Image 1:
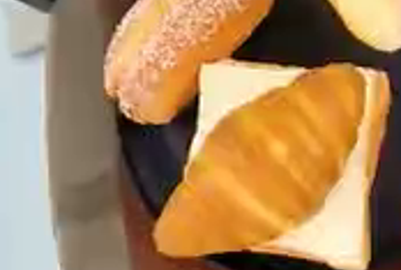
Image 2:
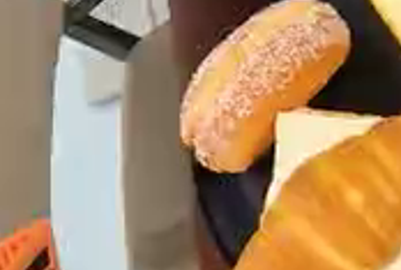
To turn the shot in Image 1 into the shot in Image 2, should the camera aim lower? No.
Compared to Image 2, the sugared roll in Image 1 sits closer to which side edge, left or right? Left.
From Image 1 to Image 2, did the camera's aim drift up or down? Up.
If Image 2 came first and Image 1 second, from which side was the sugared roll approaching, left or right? Right.
